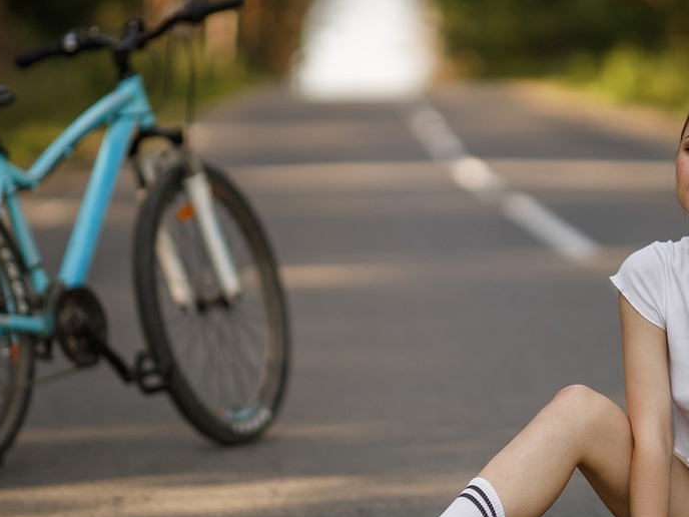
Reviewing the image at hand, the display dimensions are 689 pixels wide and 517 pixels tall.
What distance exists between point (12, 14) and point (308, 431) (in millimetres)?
30905

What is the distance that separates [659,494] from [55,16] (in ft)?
110

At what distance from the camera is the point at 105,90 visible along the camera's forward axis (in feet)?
114

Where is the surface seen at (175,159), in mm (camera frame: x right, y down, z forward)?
(-610, -358, 6983)

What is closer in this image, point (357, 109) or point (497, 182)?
point (497, 182)

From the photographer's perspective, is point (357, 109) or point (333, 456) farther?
point (357, 109)

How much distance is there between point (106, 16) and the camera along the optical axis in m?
40.1

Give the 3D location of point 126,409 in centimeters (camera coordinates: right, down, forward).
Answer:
(-88, 61, 779)

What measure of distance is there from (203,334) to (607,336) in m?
3.22

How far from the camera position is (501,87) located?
54.7 meters

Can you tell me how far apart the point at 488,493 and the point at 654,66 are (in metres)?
41.0

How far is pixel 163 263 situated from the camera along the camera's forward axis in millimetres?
6831

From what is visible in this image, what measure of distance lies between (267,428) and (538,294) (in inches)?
175

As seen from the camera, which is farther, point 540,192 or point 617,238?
point 540,192

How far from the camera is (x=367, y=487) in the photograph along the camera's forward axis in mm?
6159

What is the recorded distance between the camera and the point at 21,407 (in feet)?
21.3

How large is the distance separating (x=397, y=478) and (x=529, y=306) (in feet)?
15.2

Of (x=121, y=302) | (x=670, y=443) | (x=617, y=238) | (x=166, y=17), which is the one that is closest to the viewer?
(x=670, y=443)

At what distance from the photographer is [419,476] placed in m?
6.30

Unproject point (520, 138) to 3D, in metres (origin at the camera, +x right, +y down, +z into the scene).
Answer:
(2.71, -1.85, 29.36)

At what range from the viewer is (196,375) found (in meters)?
7.00

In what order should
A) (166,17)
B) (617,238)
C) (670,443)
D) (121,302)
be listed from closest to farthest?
(670,443)
(166,17)
(121,302)
(617,238)

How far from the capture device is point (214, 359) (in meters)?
7.06
